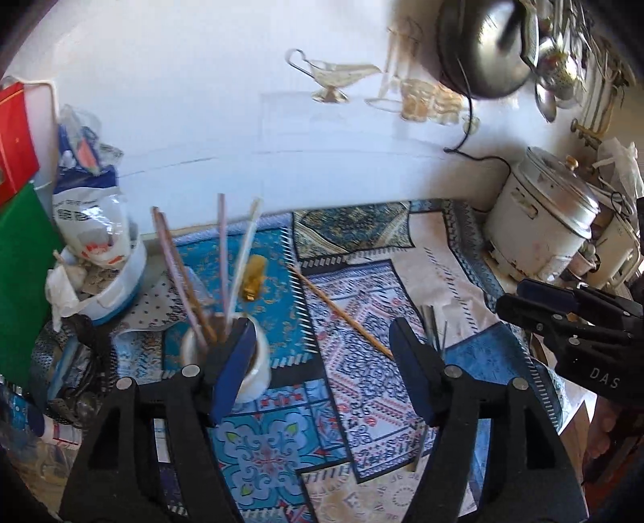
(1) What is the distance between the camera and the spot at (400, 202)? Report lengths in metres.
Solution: ~0.472 m
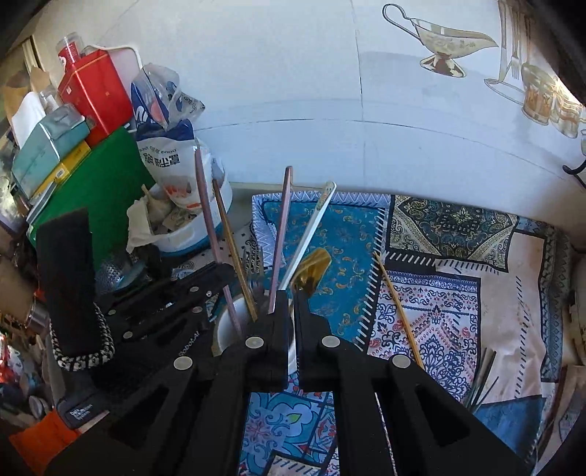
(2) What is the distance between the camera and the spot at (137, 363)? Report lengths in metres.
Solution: ~0.081 m
